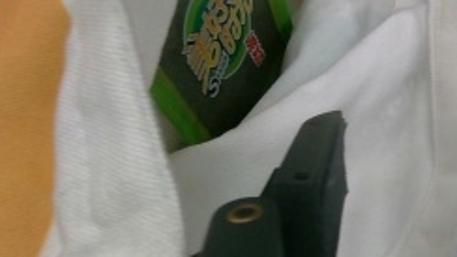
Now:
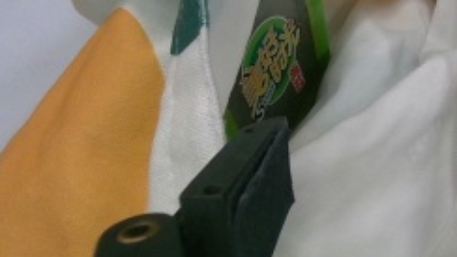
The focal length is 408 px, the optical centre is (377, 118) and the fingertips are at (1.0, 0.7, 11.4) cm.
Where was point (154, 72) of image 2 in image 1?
[62, 24]
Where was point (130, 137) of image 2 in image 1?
[39, 103]
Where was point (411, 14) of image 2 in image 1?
out of view
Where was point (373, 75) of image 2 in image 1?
[336, 38]
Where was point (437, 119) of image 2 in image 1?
[409, 79]
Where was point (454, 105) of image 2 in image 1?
[425, 64]
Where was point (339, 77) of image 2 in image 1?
[300, 43]
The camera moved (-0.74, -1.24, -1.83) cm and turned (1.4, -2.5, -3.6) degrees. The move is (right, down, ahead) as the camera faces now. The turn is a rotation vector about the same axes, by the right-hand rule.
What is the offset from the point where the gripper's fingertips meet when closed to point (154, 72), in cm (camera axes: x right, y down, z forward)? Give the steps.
Match in image 1: (62, 24)
Lens distortion: small
Corrected for the turn = (62, 24) rotated by (-1.4, 2.5, 3.6) degrees = (97, 19)
Shift in x = 97 - 154 = -57 px
Pixels from centre = 97 - 377 = -280 px
Depth = (focal length * move right - pixels from centre * move ahead) / shift = (408 * (-0.74) - (-280) * (-1.83)) / (-57) = (-301.92 - 512.4) / (-57) = -814.32 / (-57) = 14.3 cm
Right of the camera = (x - centre x) * depth / focal length = (154 - 377) * 14.3 / 408 = -7.8 cm
Down from the camera = (y - centre y) * depth / focal length = (72 - 118) * 14.3 / 408 = -1.6 cm
Offset = (right, down, depth) - fingertips = (-7.8, -1.6, 14.3) - (1.0, 0.7, 11.4) = (-8.8, -2.3, 2.9) cm
Would closing now pinch that exact spot? no
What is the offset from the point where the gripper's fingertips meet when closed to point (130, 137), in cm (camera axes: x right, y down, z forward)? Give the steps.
Match in image 1: (39, 103)
Lens distortion: small
Corrected for the turn = (39, 103) rotated by (-1.4, 2.5, 3.6) degrees = (70, 93)
Shift in x = 70 - 130 = -60 px
Pixels from centre = 70 - 377 = -307 px
Depth = (focal length * move right - pixels from centre * move ahead) / shift = (408 * (-0.74) - (-307) * (-1.83)) / (-60) = (-301.92 - 561.81) / (-60) = -863.73 / (-60) = 14.4 cm
Right of the camera = (x - centre x) * depth / focal length = (130 - 377) * 14.4 / 408 = -8.7 cm
Down from the camera = (y - centre y) * depth / focal length = (137 - 118) * 14.4 / 408 = 0.7 cm
Offset = (right, down, depth) - fingertips = (-8.7, 0.7, 14.4) - (1.0, 0.7, 11.4) = (-9.7, 0.0, 3.0) cm
Would closing now pinch that exact spot? no
